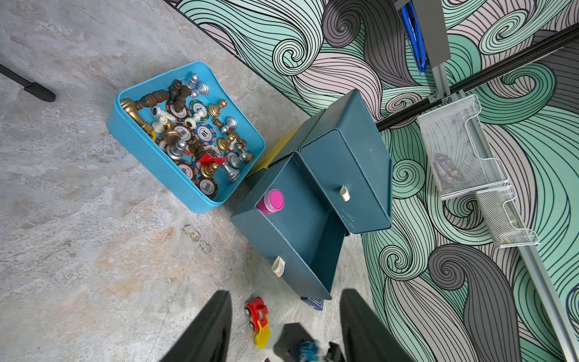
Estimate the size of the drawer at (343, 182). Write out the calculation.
Physical size ≈ 18.2 cm
Edge pixels: (317, 138), (372, 230)
Apparent size = sqrt((372 - 317)^2 + (230 - 138)^2) = 107 px
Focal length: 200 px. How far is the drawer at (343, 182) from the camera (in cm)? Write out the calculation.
Depth = focal length * physical size / apparent size = 200 * 18.2 / 107 = 34.0 cm
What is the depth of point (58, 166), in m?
0.233
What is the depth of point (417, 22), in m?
0.361
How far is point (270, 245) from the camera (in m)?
0.286
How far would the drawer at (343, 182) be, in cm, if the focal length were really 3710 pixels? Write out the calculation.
Depth = focal length * physical size / apparent size = 3710 * 18.2 / 107 = 631.0 cm
